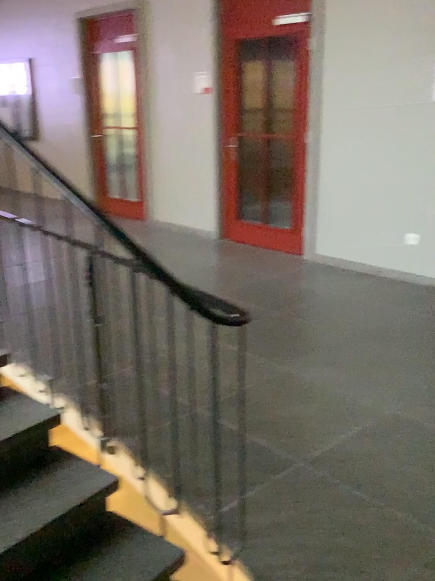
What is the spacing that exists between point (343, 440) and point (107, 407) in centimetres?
113

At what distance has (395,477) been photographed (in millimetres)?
2607

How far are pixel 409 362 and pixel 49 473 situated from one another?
228 centimetres

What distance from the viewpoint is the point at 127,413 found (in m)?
3.09

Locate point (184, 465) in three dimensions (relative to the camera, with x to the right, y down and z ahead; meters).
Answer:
(-0.14, 0.74, 2.68)

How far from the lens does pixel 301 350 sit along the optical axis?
3.88m

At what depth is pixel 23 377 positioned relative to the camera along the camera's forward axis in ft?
12.0

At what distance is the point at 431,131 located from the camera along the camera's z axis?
195 inches

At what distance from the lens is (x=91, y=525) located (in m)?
2.10

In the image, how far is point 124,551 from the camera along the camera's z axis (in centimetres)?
200

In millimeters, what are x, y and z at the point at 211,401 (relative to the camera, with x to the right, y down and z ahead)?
(-23, 453, 2579)

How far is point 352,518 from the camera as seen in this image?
7.74 feet

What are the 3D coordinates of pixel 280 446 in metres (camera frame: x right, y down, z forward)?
(0.29, 0.70, 2.85)

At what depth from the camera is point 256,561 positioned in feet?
7.06
